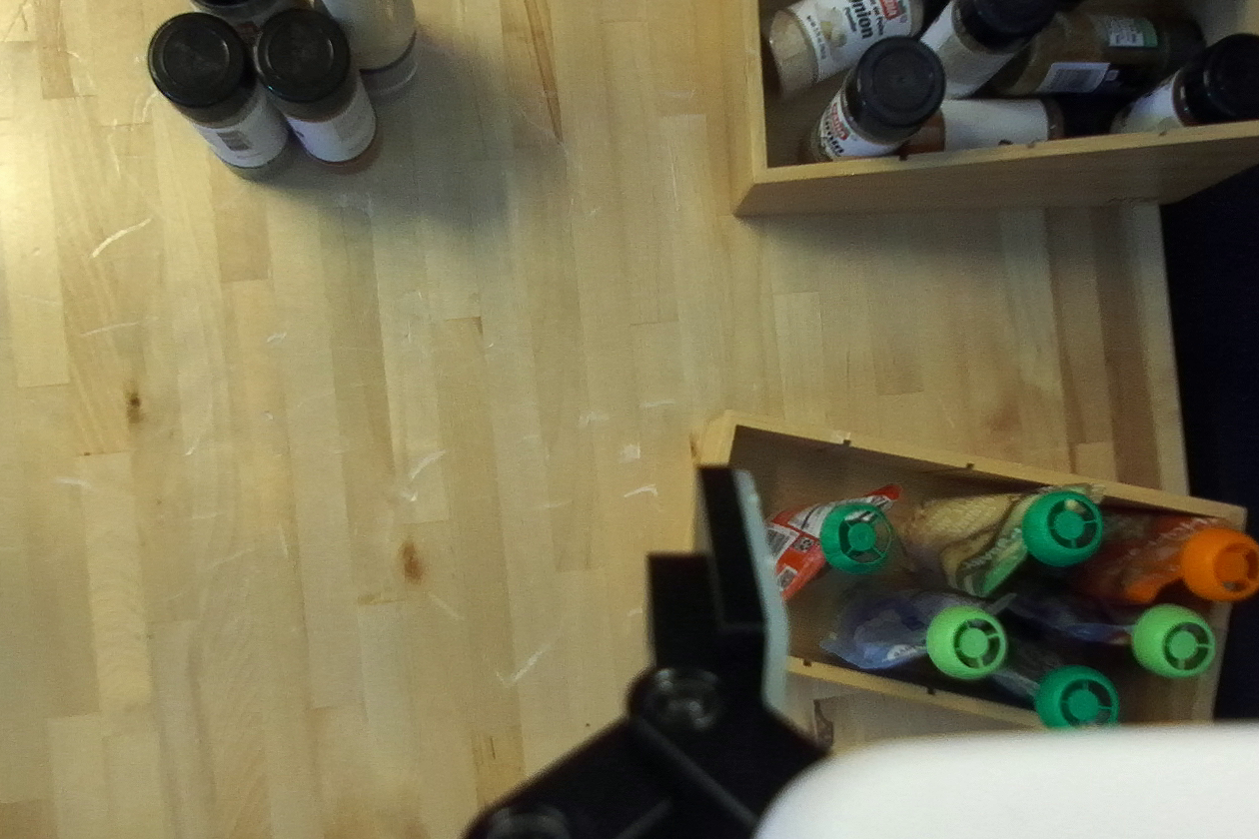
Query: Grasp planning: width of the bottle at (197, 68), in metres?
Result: Roughly 0.037 metres
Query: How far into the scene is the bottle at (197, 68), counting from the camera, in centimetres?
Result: Roughly 47.9 centimetres
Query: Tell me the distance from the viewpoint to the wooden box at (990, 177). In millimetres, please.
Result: Roughly 560 millimetres
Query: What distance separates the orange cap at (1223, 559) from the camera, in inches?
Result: Roughly 17.7 inches
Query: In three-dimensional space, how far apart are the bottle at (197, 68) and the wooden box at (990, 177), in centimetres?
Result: Roughly 40.0 centimetres
